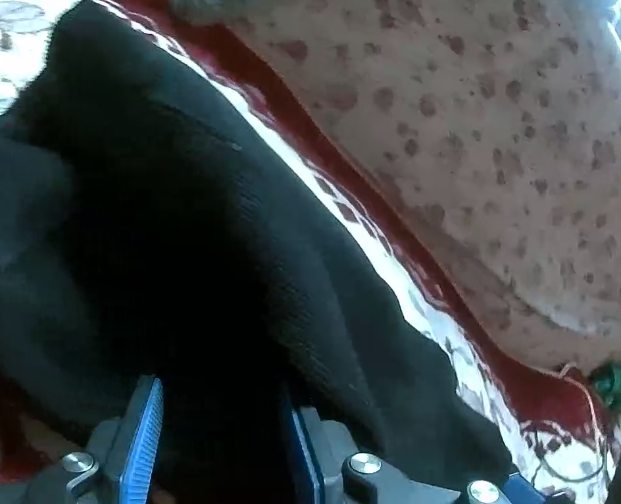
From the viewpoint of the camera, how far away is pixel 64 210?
0.110 metres

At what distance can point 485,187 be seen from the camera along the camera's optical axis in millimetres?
523

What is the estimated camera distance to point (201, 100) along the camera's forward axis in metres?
0.116

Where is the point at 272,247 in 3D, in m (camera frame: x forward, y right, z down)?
(0.111, -0.010, -0.001)

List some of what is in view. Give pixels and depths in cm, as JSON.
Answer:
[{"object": "black pants", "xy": [160, 231], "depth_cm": 11.9}, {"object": "large flowered pillow", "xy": [489, 126], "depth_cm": 50.8}]

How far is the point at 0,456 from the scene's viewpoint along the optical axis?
0.268 feet

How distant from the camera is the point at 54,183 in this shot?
112mm

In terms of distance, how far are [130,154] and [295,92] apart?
1.177 feet

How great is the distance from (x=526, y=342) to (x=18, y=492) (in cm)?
72.9

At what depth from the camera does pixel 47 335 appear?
0.293 ft

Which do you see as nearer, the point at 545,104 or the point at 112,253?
the point at 112,253

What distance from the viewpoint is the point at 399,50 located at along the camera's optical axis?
17.60 inches

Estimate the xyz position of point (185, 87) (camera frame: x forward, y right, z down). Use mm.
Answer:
(116, -37, -53)

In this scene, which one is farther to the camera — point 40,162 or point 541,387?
point 541,387

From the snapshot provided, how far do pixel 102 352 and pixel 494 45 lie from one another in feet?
1.916

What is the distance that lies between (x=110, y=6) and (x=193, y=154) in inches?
11.76

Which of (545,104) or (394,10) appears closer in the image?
(394,10)

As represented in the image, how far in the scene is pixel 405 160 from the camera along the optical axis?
484mm
